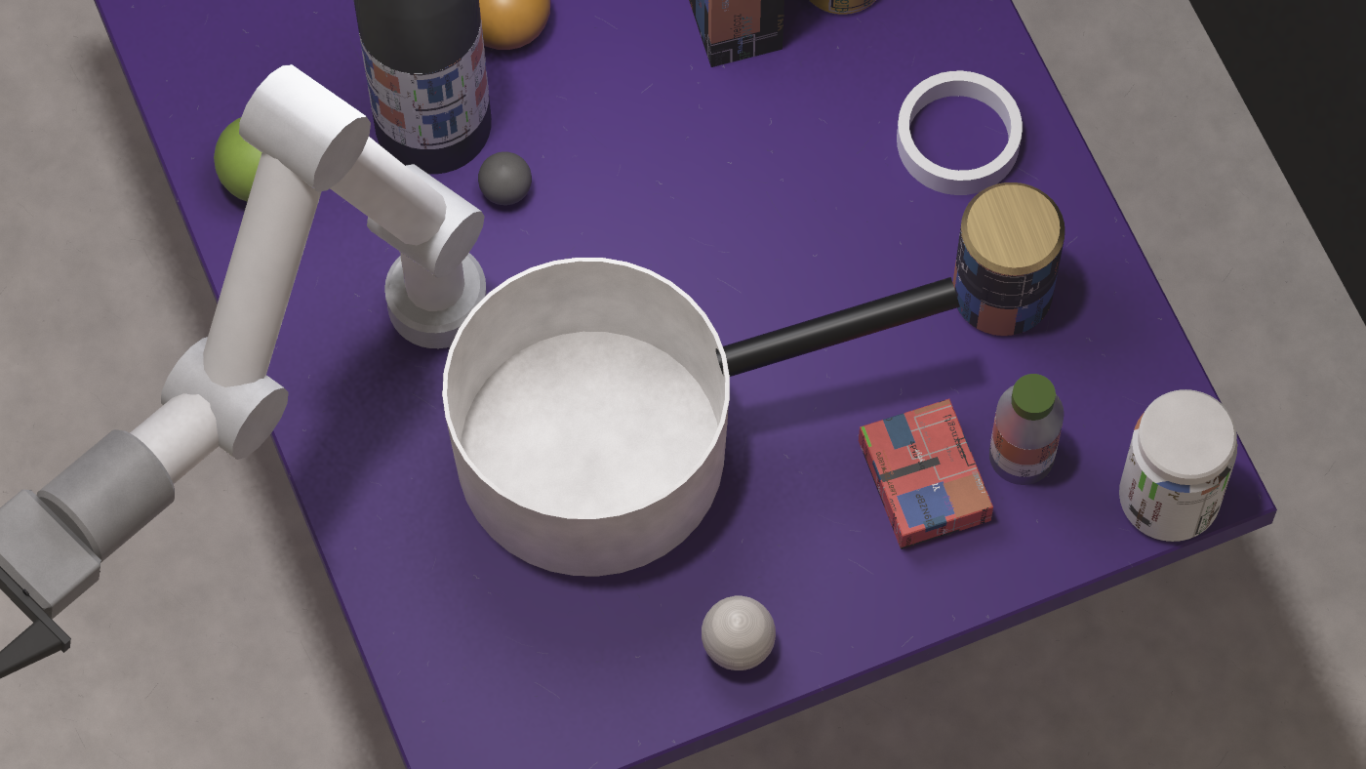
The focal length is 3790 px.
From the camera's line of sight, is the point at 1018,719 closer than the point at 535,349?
No

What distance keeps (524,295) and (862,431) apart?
0.261m

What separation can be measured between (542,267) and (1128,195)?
0.977 meters

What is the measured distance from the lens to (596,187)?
282.9 centimetres

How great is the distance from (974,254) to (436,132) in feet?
1.337

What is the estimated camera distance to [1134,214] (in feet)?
11.463

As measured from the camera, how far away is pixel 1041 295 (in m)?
2.729

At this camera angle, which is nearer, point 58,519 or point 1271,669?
point 58,519

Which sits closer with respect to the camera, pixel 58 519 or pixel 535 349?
pixel 58 519

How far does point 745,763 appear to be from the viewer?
3277 mm

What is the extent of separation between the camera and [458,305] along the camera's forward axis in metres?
2.751

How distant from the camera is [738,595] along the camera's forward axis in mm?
2695

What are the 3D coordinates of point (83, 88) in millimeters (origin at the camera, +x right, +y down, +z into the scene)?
(-562, -278, 3552)

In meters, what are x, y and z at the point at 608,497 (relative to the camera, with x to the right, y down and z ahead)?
(-0.054, 0.081, 2.722)

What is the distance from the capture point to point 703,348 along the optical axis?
269.6 centimetres

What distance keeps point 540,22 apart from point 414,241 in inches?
11.28

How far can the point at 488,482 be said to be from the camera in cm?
260.7
